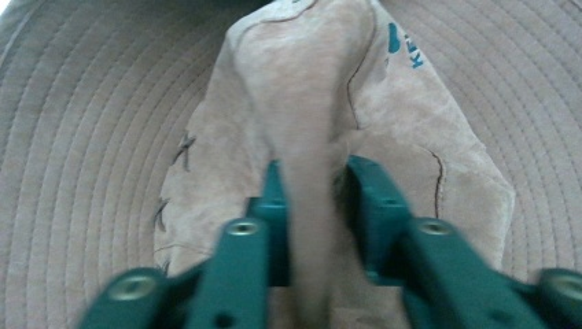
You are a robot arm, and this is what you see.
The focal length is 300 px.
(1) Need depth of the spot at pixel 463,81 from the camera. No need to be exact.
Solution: I'd say 19 cm.
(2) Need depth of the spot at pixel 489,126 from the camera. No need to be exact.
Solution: I'd say 18 cm.
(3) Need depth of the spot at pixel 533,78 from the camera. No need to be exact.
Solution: I'd say 17 cm.
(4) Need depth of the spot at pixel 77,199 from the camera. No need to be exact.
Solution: I'd say 16 cm.
